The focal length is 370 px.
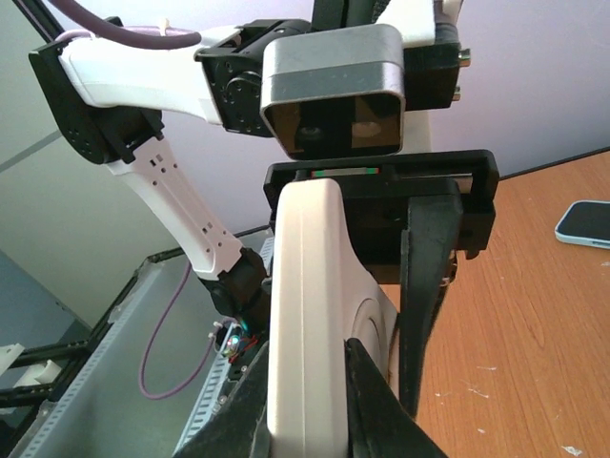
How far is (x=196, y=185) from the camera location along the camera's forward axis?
0.857 m

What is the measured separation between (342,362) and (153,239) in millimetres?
1143

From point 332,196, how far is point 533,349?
41.3cm

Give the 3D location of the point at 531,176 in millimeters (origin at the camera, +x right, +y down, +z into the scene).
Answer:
(365, -81, 595)

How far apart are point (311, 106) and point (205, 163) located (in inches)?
29.13

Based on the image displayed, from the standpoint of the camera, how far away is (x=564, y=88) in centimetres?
59.1

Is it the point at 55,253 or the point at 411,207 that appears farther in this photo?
the point at 55,253

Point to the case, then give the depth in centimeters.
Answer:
(315, 316), 6.4 centimeters

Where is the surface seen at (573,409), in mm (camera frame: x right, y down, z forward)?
(242, 164, 333)

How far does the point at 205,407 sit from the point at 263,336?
130mm

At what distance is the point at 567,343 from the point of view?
1.237 feet

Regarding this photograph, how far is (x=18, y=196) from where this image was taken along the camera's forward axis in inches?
44.25

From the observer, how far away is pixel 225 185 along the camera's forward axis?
0.842 meters

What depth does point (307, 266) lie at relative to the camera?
0.069 metres

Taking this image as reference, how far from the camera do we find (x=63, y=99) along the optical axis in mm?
355

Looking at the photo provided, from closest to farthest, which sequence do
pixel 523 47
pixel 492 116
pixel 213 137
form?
pixel 523 47 → pixel 492 116 → pixel 213 137

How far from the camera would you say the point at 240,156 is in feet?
2.585

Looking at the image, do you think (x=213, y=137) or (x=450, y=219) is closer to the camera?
(x=450, y=219)
